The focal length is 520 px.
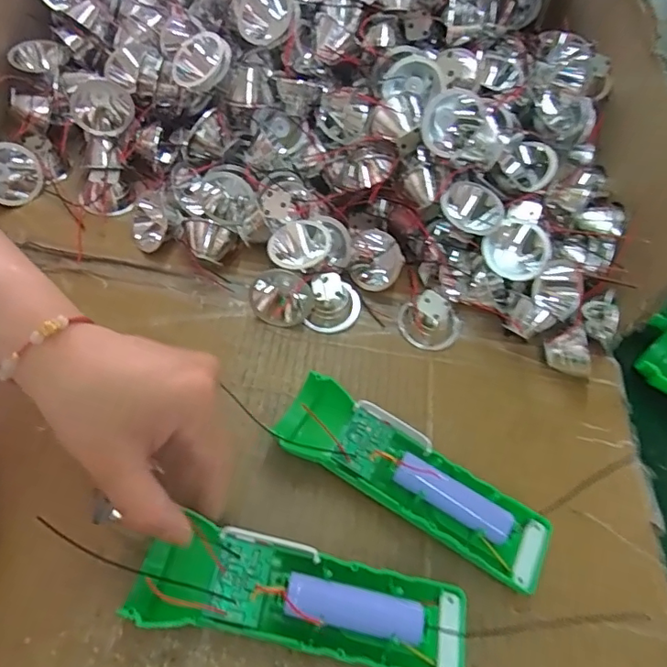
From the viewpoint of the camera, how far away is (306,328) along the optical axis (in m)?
0.370

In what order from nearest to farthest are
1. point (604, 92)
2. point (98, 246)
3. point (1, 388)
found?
point (1, 388) < point (98, 246) < point (604, 92)

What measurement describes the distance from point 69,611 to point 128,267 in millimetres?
216

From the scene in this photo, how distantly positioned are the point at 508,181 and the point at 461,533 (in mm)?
236

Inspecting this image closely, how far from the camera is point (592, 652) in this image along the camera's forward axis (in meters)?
0.269

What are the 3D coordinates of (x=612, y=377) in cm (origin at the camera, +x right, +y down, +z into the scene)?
(19.5, 3.0, 36.7)

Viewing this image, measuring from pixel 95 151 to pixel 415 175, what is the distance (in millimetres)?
238

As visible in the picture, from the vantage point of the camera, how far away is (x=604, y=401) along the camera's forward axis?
0.352 meters

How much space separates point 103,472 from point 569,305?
29.9 cm

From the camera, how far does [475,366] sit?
0.365 metres

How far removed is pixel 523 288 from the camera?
0.360 meters

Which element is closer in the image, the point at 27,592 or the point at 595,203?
the point at 27,592

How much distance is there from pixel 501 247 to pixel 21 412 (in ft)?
1.075

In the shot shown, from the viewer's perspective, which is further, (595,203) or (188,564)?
(595,203)

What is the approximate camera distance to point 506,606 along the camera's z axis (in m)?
0.280

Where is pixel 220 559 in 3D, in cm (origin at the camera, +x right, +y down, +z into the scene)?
(-5.5, 10.8, 25.7)

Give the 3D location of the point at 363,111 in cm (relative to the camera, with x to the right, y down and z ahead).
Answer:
(2.2, -16.2, 37.2)

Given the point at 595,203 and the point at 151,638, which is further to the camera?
the point at 595,203

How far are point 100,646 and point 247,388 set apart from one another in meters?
0.151

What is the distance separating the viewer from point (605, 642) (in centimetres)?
27.1

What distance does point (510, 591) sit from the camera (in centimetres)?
28.2

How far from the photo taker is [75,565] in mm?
273

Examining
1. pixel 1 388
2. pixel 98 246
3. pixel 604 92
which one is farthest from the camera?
pixel 604 92
